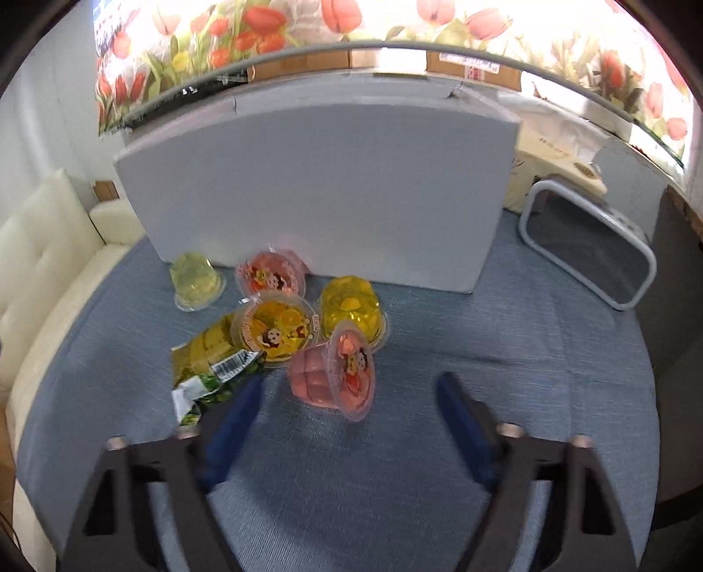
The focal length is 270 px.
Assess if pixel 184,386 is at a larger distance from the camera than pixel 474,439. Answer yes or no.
Yes.
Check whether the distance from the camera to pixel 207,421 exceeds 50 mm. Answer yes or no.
Yes.
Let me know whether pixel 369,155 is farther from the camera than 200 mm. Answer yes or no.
No.
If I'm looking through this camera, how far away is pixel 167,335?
Its depth is about 169 mm.
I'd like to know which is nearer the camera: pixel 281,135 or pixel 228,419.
Pixel 228,419 is closest.
